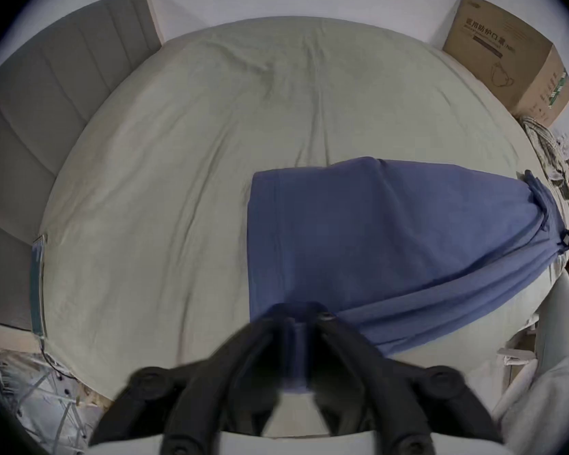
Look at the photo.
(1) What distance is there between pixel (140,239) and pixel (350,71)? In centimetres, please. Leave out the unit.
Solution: 38.3
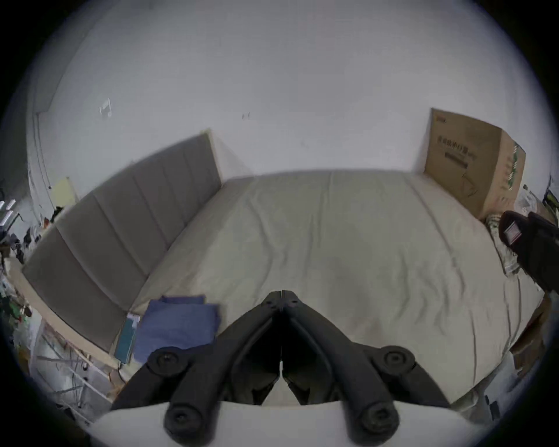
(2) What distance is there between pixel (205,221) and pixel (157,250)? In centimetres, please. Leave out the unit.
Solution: 25.0
